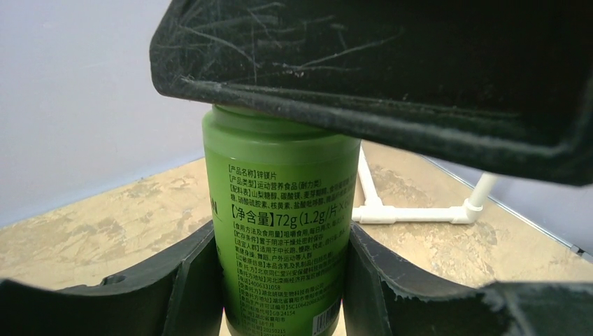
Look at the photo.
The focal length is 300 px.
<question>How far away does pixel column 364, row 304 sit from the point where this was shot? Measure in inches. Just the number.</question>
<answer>3.4</answer>
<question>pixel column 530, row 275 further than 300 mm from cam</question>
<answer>Yes.</answer>
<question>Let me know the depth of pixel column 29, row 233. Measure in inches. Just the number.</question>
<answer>20.5</answer>
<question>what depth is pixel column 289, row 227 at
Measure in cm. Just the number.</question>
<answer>8.4</answer>
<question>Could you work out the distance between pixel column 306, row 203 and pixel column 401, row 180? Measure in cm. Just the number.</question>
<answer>65.2</answer>
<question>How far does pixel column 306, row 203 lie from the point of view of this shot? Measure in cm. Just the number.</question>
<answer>8.2</answer>
